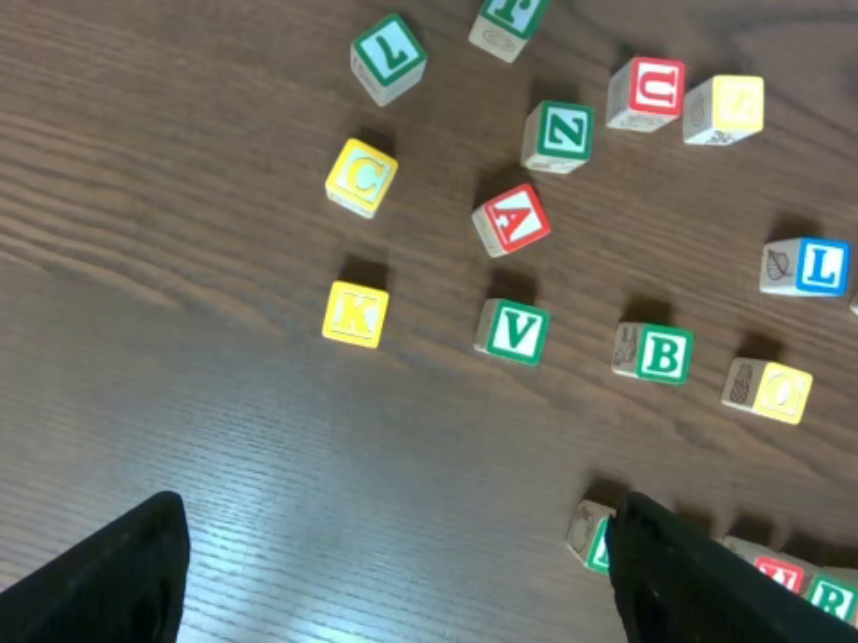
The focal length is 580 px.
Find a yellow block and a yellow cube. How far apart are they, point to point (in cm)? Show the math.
Yellow block: at (785, 384), depth: about 32.4 cm
Yellow cube: at (363, 170), depth: about 30.3 cm
Gap in the image plane: about 26.2 cm
Depth gap = 32.4 - 30.3 = 2.1 cm
Distance = sqrt(gap in the image plane^2 + depth gap^2) = sqrt(26.2^2 + 2.1^2) = 26.3 cm
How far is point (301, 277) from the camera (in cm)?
33.1
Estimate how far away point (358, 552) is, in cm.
33.7
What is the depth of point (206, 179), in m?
0.326
